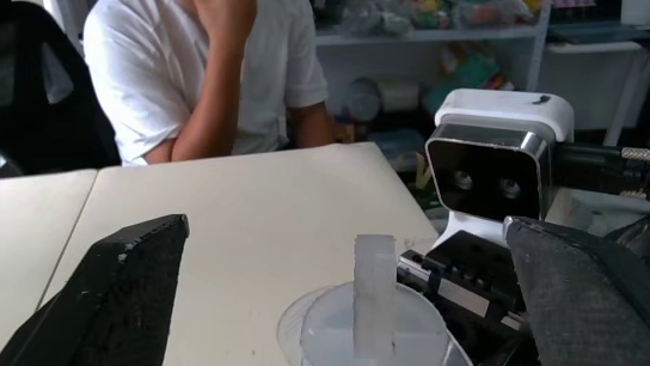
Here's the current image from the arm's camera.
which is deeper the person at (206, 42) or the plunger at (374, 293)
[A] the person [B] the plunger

A

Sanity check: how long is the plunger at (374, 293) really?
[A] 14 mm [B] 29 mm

B

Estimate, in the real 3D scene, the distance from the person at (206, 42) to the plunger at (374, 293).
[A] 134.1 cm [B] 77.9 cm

B

